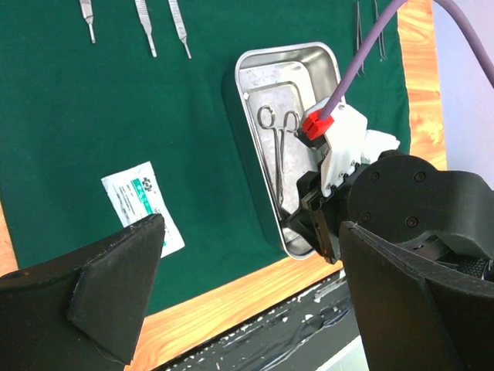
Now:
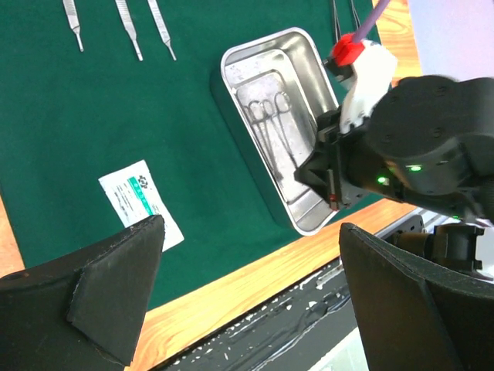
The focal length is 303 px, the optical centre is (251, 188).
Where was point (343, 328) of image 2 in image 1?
[337, 342]
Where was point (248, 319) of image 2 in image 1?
[243, 330]
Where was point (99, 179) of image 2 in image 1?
[102, 179]
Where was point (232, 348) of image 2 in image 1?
[225, 358]
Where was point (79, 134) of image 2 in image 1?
[85, 131]
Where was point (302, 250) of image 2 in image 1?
[303, 261]
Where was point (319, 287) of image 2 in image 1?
[317, 300]
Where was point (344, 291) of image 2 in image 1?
[341, 305]
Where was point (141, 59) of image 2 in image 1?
[155, 56]
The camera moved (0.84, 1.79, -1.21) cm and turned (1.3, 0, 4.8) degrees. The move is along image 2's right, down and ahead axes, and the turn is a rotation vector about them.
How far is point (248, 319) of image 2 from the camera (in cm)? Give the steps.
Match in image 1: (243, 330)
Lens distortion: small
Corrected for the turn = (243, 330) rotated by (-1.3, 0, -4.8) degrees = (255, 339)
Shift in y = 339 - 319 = 20 px
Pixels from centre = 339 - 188 = 151 px
Depth = (focal length · move down - pixels from centre · move ahead) / shift = (303 · 1.79 - 151 · (-1.21)) / 20 = (542.37 - (-182.71)) / 20 = 725.08 / 20 = 36.3 cm
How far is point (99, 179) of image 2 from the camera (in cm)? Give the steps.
Match in image 1: (102, 179)
Lens distortion: small
Corrected for the turn = (102, 179) rotated by (-1.3, 0, -4.8) degrees = (102, 198)
Shift in y = 198 - 179 = 19 px
Pixels from centre = 198 - 188 = 10 px
Depth = (focal length · move down - pixels from centre · move ahead) / shift = (303 · 1.79 - 10 · (-1.21)) / 19 = (542.37 - (-12.1)) / 19 = 554.47 / 19 = 29.2 cm
